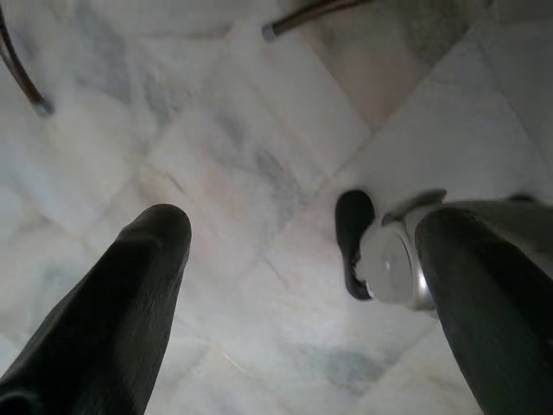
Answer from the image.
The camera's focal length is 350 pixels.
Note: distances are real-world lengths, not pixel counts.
The distance from the spot at (x=4, y=192) to the spot at (x=140, y=264) is 76.3 centimeters.
Looking through the camera, the spot at (x=140, y=264) is about 7.1 centimeters away.
The camera sees the spot at (x=348, y=85) at a depth of 60.3 centimeters.
Measured from the camera, the farther of the spot at (x=468, y=247) and the spot at (x=328, y=43) is the spot at (x=328, y=43).
The spot at (x=4, y=192) is at a depth of 65.7 centimeters.
